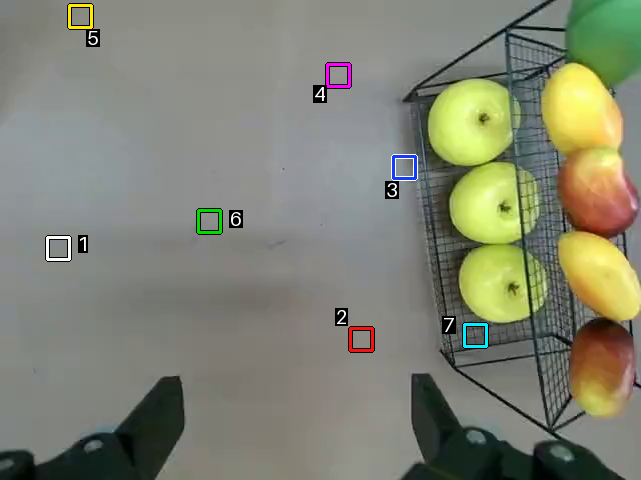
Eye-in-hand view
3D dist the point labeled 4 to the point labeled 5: 382 millimetres
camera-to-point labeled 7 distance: 597 millimetres
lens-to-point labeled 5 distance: 557 millimetres
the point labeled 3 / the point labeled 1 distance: 544 millimetres
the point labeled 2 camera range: 606 millimetres
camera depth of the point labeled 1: 595 millimetres
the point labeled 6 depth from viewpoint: 589 millimetres
